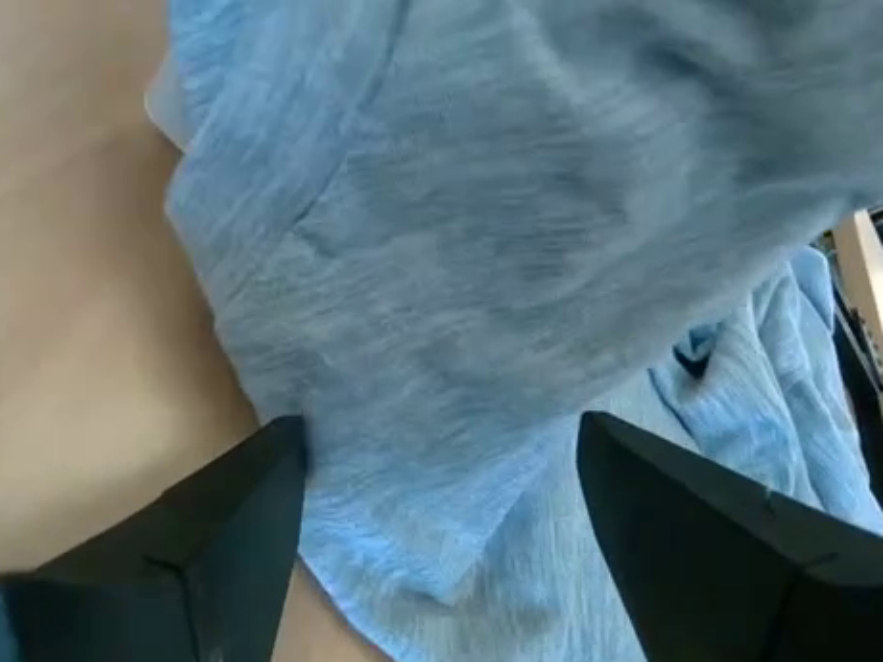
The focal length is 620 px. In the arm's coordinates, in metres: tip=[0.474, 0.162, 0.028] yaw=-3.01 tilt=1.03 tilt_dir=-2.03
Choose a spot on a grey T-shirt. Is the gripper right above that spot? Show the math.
Grey T-shirt: pixel (494, 250)
Where the gripper would land: (411, 459)
Offset right in the picture ≈ -0.013 m, after correcting for the viewing angle (in raw pixels, the point is right of the landing spot)
Offset up in the picture ≈ 0.025 m
Picture right, in the arm's axes = (cos(yaw), sin(yaw)) = (cos(-3.01), sin(-3.01)) = (-0.991, -0.131)
Picture up, in the arm's axes = (-sin(yaw), cos(yaw)) = (0.131, -0.991)
Move = offset right × picture right + offset up × picture up = -0.013 × (-0.991, -0.131) + 0.025 × (0.131, -0.991) = (0.016, -0.023) m
Target = tip + move = (0.474, 0.162) + (0.016, -0.023) = (0.490, 0.139) m
Length of the move = √(0.016² + (-0.023)²) = 0.028 m
Lined up (within 0.02 m)? 0.028 ≥ 0.02, so no
